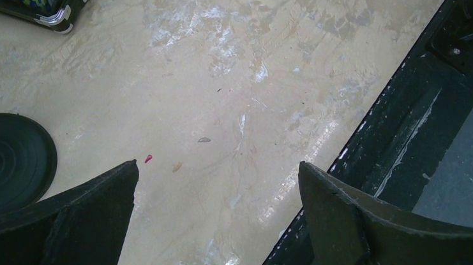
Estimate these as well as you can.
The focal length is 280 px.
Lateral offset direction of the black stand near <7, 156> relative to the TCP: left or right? Left
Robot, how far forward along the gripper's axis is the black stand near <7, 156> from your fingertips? 7.9 centimeters
